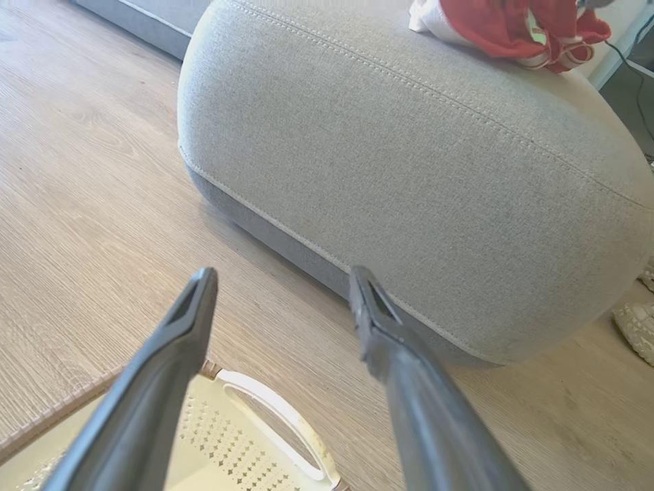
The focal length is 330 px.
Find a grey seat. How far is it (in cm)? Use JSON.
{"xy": [406, 171], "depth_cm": 33.1}
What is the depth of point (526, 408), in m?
0.493
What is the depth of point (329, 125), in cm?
35.1
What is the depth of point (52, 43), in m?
0.860
